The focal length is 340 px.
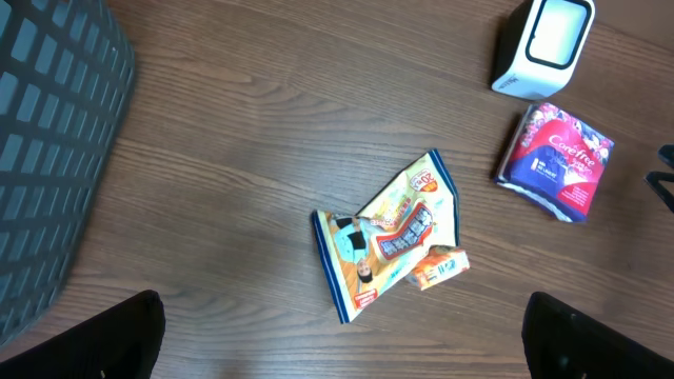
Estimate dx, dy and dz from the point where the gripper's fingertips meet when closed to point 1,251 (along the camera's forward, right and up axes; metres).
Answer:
(0.171, -0.264, -0.014)

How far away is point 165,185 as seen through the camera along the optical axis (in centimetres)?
42.4

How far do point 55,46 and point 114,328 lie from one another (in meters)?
0.283

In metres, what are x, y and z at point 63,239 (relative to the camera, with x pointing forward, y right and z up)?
(0.361, -0.294, -0.052)

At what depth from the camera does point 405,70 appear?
484mm

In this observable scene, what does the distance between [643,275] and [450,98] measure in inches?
16.66

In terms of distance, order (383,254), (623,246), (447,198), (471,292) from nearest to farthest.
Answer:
(383,254) → (447,198) → (471,292) → (623,246)

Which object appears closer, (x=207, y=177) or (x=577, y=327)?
(x=577, y=327)

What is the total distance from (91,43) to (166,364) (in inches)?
14.35

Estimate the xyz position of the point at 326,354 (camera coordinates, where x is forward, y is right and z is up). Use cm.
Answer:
(45.1, -1.6, -21.7)

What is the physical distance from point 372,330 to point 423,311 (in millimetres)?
77

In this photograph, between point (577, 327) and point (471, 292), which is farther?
point (471, 292)

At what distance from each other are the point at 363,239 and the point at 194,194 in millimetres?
220

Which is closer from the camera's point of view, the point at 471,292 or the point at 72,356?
the point at 72,356

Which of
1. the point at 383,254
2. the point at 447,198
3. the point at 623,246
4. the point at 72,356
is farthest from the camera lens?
the point at 623,246

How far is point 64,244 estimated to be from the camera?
0.368m

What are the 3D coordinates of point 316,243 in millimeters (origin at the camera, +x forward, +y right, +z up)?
(453, -30, -70)

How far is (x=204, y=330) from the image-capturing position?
1.398 feet

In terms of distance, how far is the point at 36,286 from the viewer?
33.6cm

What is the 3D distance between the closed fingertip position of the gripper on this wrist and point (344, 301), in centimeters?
31.4

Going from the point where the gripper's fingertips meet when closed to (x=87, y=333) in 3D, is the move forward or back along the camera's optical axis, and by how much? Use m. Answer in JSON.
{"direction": "back", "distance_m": 0.024}

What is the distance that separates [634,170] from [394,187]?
40.9 cm

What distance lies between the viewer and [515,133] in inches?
19.41

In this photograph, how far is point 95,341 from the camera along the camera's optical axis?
7.1cm

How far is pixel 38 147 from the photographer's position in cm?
27.2

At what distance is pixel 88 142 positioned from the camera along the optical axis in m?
0.351

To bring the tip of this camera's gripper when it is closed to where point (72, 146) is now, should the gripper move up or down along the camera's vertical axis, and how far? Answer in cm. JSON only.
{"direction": "up", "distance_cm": 7.5}
